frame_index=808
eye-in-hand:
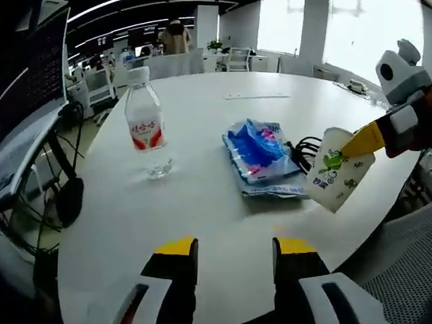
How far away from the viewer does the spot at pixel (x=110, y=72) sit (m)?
2.004
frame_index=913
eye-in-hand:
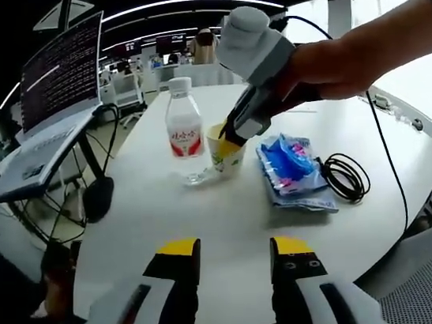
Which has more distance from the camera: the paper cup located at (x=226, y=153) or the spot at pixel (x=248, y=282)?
paper cup located at (x=226, y=153)
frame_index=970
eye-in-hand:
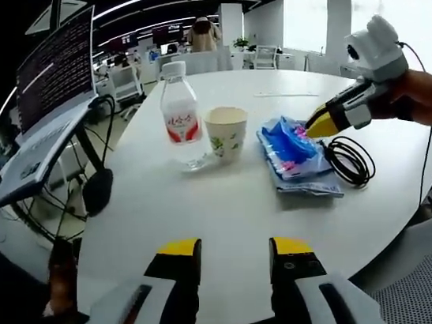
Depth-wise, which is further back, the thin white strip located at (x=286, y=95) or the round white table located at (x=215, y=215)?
thin white strip
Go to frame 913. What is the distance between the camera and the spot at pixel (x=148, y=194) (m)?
0.277
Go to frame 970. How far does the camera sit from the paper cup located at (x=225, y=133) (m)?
0.248
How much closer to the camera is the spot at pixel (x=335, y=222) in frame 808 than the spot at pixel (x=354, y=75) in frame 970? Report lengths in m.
1.379
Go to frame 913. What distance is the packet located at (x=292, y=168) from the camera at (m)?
0.265
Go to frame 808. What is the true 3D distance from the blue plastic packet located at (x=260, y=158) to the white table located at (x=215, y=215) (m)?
0.119
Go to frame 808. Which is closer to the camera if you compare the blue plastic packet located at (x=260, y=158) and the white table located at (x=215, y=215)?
white table
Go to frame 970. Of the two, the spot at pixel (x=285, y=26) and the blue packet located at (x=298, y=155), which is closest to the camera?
blue packet located at (x=298, y=155)
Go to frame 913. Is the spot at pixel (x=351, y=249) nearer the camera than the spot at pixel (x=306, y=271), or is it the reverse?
spot at pixel (x=306, y=271)
